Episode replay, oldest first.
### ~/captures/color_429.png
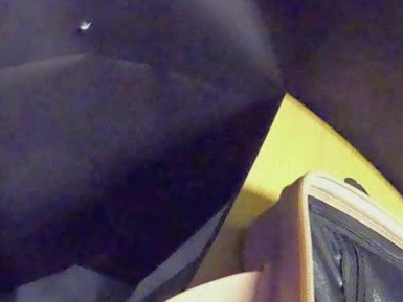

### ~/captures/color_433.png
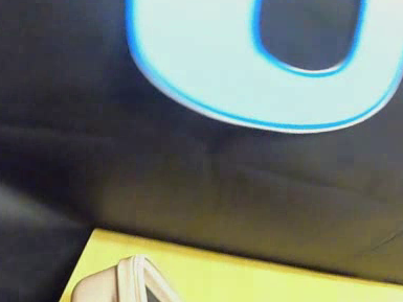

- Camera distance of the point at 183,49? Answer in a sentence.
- The depth of the point at 183,49 is 303mm.
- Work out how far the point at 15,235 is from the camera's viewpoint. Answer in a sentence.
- Judging by eye, the point at 15,235 is 512mm from the camera.
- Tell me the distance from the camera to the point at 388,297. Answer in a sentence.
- In camera coordinates, the point at 388,297 has a depth of 582mm.
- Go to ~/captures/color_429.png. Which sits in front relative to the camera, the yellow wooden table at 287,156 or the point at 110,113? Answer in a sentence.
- Of the yellow wooden table at 287,156 and the point at 110,113, the camera is closer to the yellow wooden table at 287,156.
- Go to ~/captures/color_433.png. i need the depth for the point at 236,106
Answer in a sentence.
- The distance between the camera and the point at 236,106 comes out to 340mm.
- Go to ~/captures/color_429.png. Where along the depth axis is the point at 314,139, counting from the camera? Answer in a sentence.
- In camera coordinates, the point at 314,139 has a depth of 447mm.
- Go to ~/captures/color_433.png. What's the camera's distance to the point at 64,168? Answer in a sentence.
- The point at 64,168 lies at roughly 419mm from the camera.
